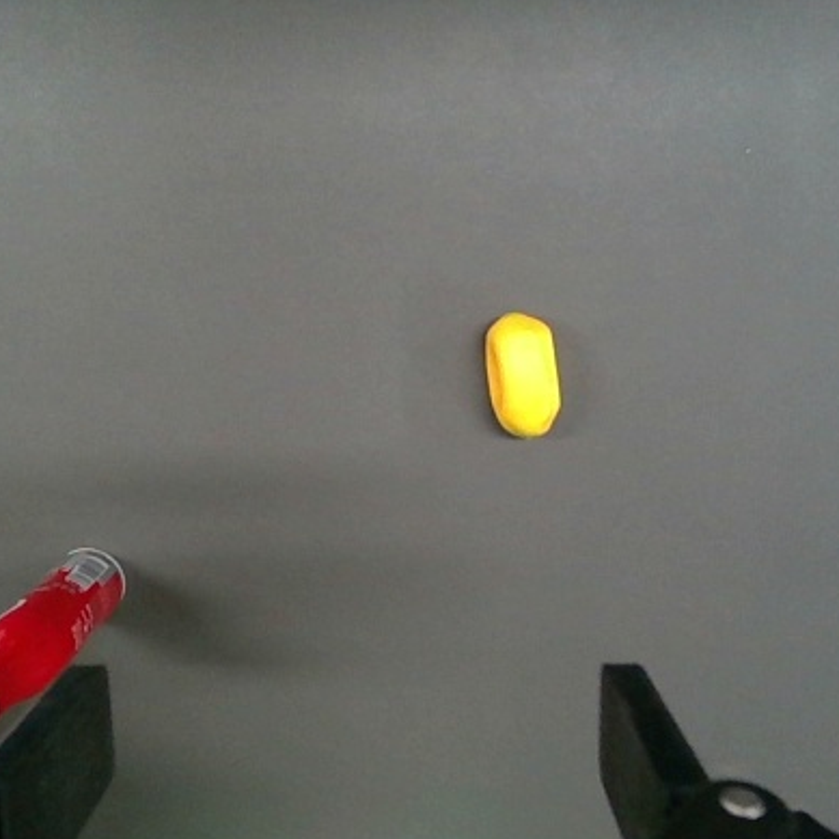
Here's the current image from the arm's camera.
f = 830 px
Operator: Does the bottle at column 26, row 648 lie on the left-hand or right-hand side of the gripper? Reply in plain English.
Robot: The bottle at column 26, row 648 lies to the gripper's left.
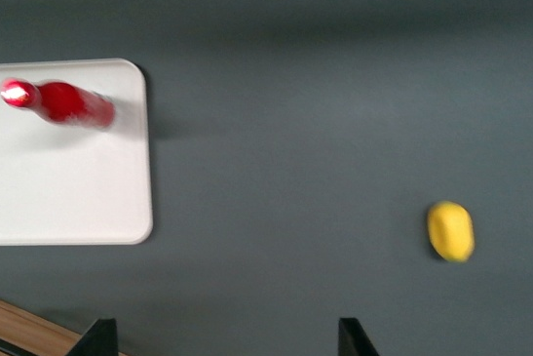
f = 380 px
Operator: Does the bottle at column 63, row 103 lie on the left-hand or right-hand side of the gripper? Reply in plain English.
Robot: The bottle at column 63, row 103 lies to the gripper's left.
